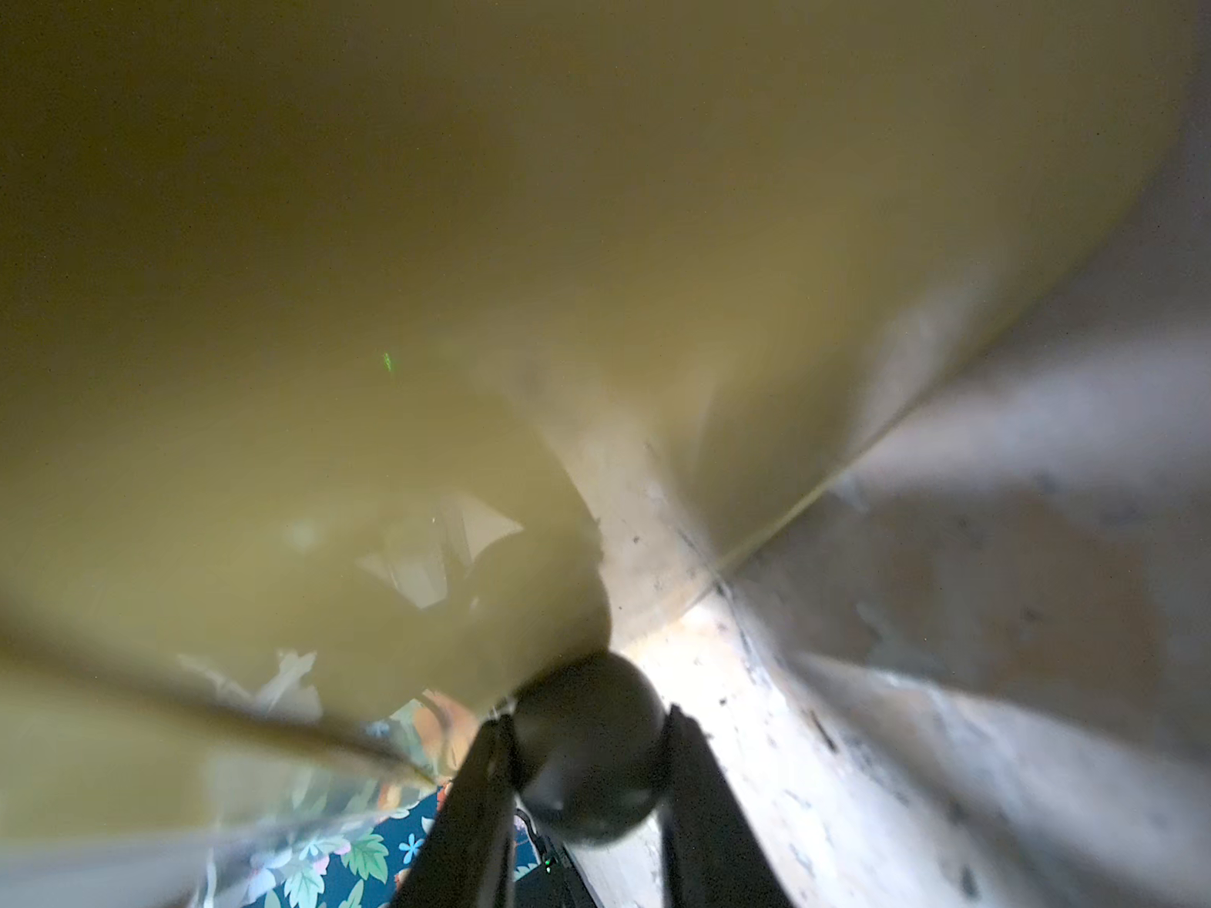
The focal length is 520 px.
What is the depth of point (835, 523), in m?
0.073
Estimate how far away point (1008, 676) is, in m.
0.058
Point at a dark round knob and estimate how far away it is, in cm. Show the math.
Pixel: (588, 714)
Opposite edges: (516, 747), (662, 747)
Apparent size = 662 - 516 = 146 px
Physical size ≈ 2.4 cm
Distance = focal length * physical size / apparent size = 520 * 2.4 / 146 = 8.5 cm
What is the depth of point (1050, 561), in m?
0.051
